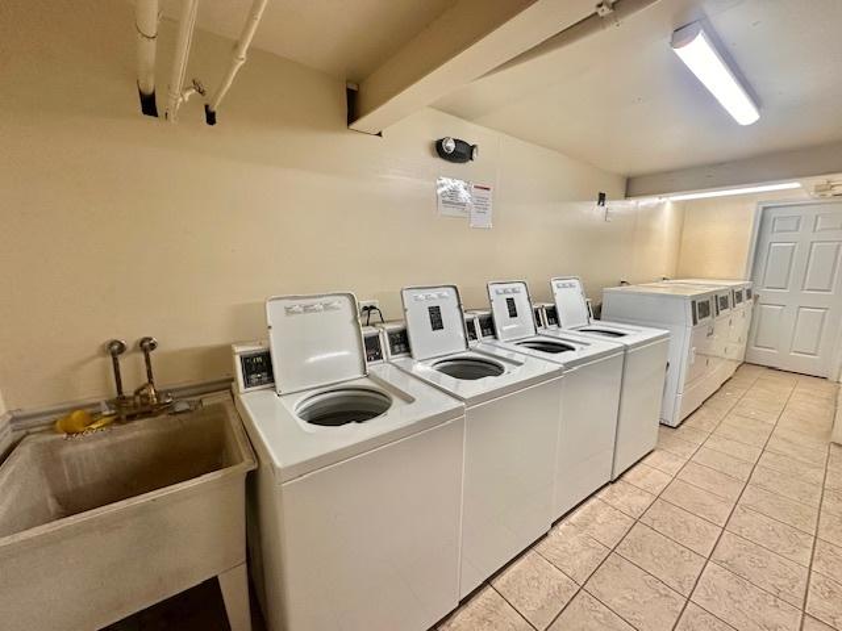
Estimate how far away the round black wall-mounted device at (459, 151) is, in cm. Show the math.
Edges: (434, 146), (477, 155)
Real size ≈ 26.0 cm
Size in the image = √((477 − 434)² + (155 − 146)²) = 44 px
Focal length ≈ 340 px
Distance from the camera = focal length × real size / size in the image = 340 × 26.0 / 44 = 200.9 cm
